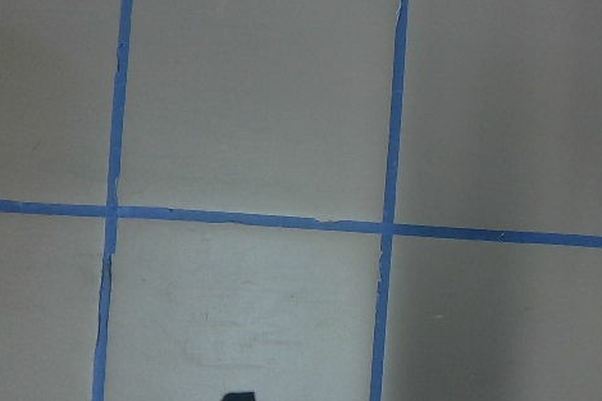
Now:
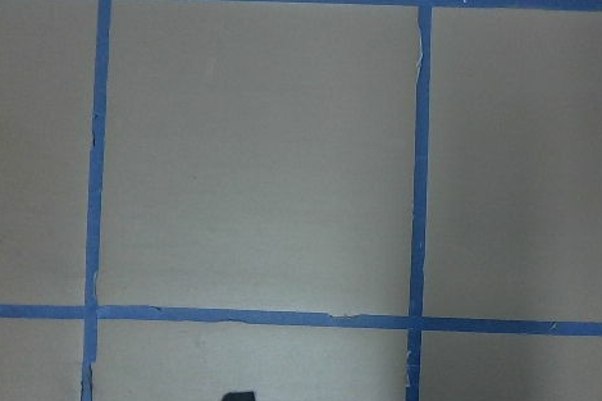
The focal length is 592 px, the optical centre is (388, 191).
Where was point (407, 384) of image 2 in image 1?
[379, 279]
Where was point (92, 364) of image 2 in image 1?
[112, 255]
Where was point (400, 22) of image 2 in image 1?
out of view
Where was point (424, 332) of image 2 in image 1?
[395, 236]
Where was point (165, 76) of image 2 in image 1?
[182, 13]
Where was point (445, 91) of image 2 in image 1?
[419, 36]
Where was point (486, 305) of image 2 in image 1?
[446, 215]
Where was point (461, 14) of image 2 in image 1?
out of view
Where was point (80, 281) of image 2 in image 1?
[103, 184]
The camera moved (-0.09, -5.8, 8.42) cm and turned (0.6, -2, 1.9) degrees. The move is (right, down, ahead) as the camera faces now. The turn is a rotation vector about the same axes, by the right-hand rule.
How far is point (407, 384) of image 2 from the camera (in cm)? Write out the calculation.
Match in image 1: (379, 279)
Lens distortion: small
Without the rotation = (379, 279) rotated by (-0.6, 2, -1.9) degrees = (403, 285)
Disparity in y = 285 − 384 = -99 px
Pixels from centre = 285 − 191 = 94 px
Depth = (focal length × move down − pixels from centre × move ahead) ÷ disparity = (592 × (-5.8) − 94 × 8.42) ÷ (-99) = (-3433.6 − 791.48) ÷ (-99) = -4225.08 ÷ (-99) = 42.7 cm
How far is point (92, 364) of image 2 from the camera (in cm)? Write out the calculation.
Match in image 1: (112, 255)
Lens distortion: small
Without the rotation = (112, 255) rotated by (-0.6, 2, -1.9) degrees = (139, 269)
Disparity in y = 269 − 364 = -95 px
Pixels from centre = 269 − 191 = 78 px
Depth = (focal length × move down − pixels from centre × move ahead) ÷ disparity = (592 × (-5.8) − 78 × 8.42) ÷ (-95) = (-3433.6 − 656.76) ÷ (-95) = -4090.36 ÷ (-95) = 43.1 cm
